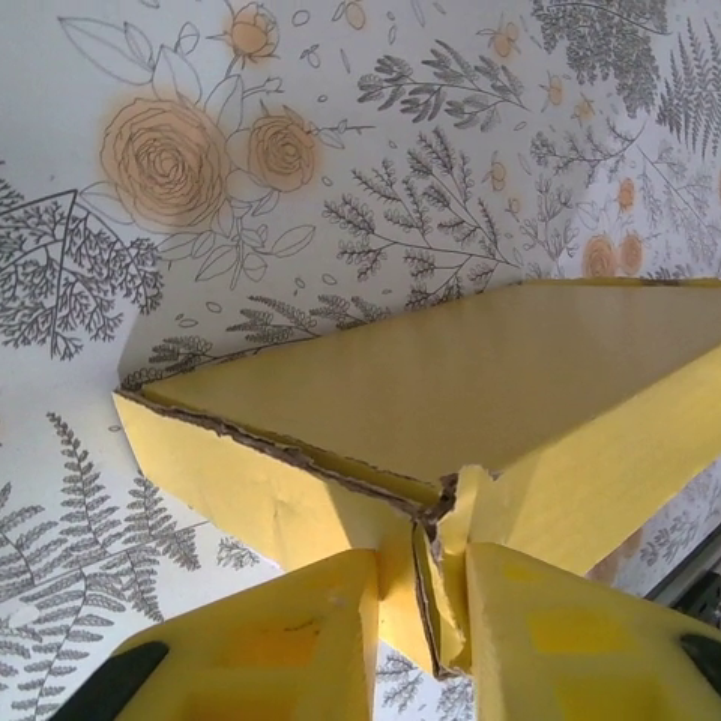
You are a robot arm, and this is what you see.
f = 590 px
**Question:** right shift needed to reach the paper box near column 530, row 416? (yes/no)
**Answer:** Yes.

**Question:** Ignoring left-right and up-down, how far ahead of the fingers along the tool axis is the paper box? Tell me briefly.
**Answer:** 0.029 metres ahead.

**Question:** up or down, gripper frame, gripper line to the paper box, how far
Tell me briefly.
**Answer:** I'd say 0.012 metres up.

